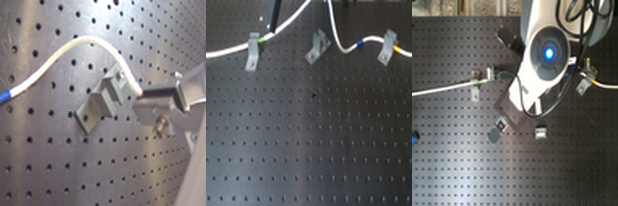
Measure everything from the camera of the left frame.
For the fixture near <102, 102> versus the spot at pixel <121, 26>, closer to the camera is the fixture near <102, 102>.
For the spot at pixel <78, 150> versus the spot at pixel <174, 23>, closer to the camera is the spot at pixel <78, 150>.
For the spot at pixel <139, 181> versus the spot at pixel <37, 55>, closer to the camera is the spot at pixel <37, 55>.
